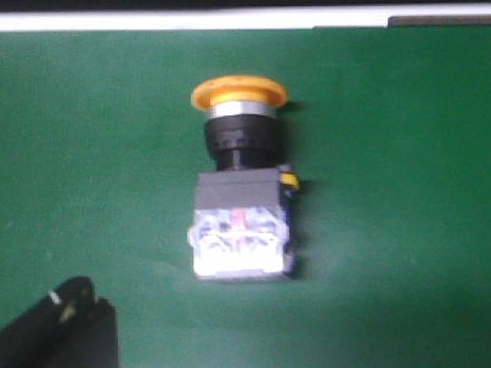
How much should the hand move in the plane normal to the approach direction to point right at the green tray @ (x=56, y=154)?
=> left: 10.5 cm, down: 2.1 cm
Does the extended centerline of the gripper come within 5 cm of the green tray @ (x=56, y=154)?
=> no
